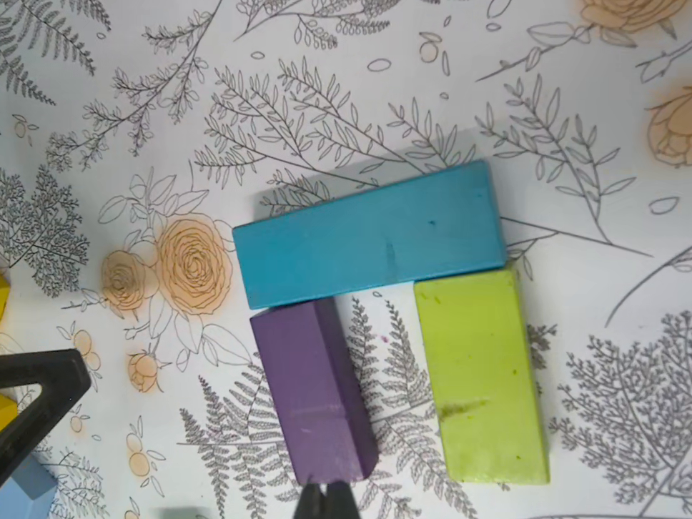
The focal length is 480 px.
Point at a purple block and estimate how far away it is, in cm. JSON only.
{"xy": [314, 384], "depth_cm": 16.8}
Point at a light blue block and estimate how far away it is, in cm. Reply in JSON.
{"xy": [414, 229], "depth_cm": 14.7}
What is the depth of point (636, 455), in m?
0.143
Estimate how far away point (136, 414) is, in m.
0.227
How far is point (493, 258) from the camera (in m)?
0.138
